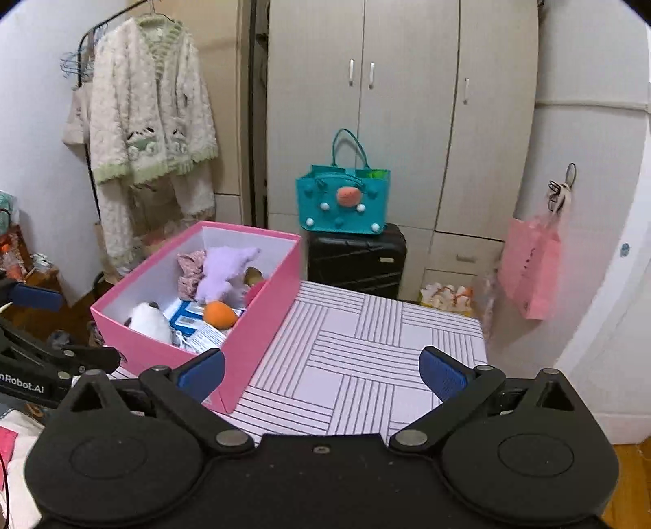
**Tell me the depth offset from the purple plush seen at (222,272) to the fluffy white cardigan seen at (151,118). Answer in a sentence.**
Compared with the purple plush seen at (222,272), the fluffy white cardigan seen at (151,118) is farther from the lens by 36.6 centimeters.

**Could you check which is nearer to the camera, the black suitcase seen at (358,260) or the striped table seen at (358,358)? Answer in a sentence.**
Comparing the black suitcase seen at (358,260) with the striped table seen at (358,358), the nearer to the camera is the striped table.

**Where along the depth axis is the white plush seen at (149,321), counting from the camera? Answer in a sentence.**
The white plush seen at (149,321) appears at a camera distance of 35.2 centimeters.

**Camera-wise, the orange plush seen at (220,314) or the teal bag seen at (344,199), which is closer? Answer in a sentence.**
In the depth comparison of the orange plush seen at (220,314) and the teal bag seen at (344,199), the closer one is the orange plush.

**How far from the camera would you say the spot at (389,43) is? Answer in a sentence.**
Measured from the camera, the spot at (389,43) is 80.6 centimeters away.

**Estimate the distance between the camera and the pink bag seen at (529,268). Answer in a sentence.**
From the lens, the pink bag seen at (529,268) is about 80.7 centimeters away.

